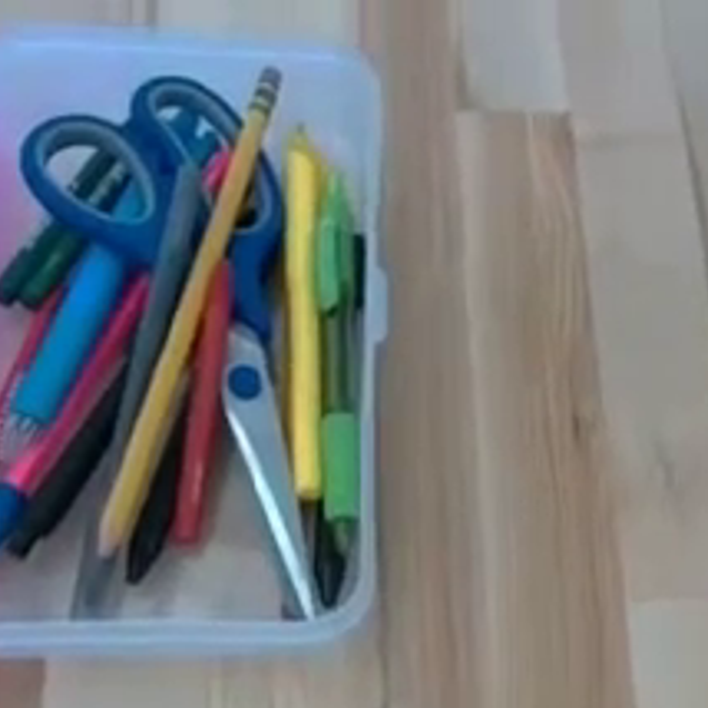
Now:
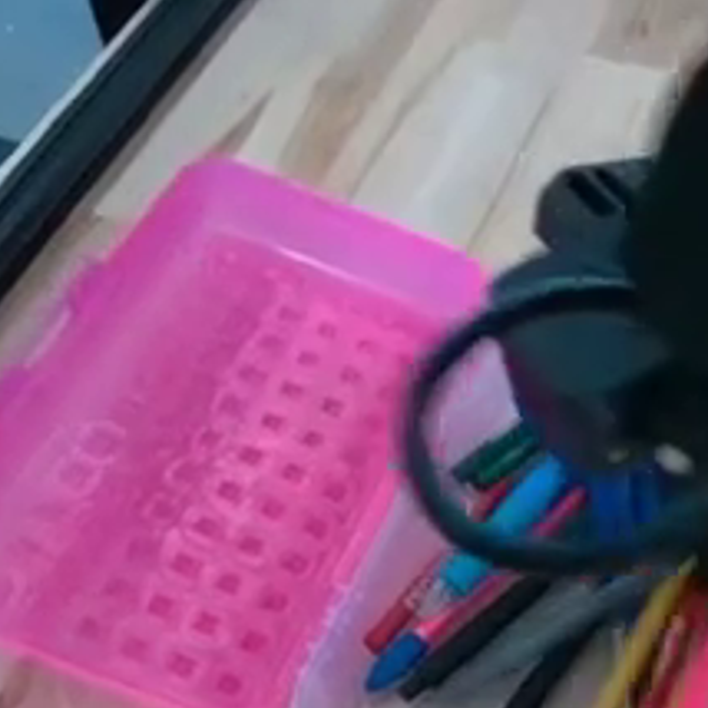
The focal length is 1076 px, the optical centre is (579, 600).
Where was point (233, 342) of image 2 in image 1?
out of view
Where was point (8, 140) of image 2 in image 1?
out of view
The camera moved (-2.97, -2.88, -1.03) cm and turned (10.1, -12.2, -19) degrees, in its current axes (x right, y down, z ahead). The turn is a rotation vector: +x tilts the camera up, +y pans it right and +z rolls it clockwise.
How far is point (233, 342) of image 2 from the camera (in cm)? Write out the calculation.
In image 1: out of view, so can't triangulate
Estimated depth: about 43.2 cm
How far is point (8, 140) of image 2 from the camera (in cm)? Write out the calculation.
In image 1: out of view, so can't triangulate
Estimated depth: about 169.8 cm
